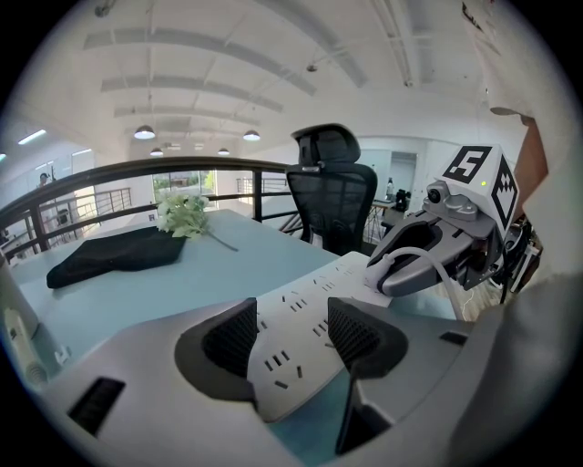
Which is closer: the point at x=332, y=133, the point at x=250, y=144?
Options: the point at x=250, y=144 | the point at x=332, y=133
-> the point at x=332, y=133
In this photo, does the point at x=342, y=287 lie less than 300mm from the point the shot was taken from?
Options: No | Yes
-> Yes
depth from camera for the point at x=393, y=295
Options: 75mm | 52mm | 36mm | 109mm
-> 109mm
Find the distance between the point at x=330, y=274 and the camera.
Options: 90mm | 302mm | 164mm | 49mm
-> 164mm
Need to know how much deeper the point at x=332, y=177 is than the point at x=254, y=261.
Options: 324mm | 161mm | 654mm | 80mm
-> 324mm
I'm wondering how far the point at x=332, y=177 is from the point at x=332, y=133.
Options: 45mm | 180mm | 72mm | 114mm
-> 180mm
